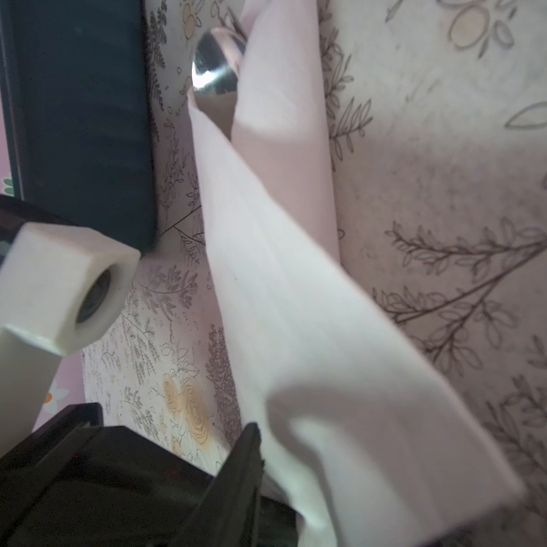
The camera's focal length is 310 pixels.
Input: Would the gripper still be short of the spoon after advancing 10 centimetres in the direction it points?
Output: No.
Input: my fingertips and the napkin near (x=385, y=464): how far apart? (Unit: cm)
Output: 2.7 centimetres.
Input: The spoon: lateral and vertical shift needed to align the TCP? (Unit: cm)
Output: Left by 2.8 centimetres, up by 10.0 centimetres.
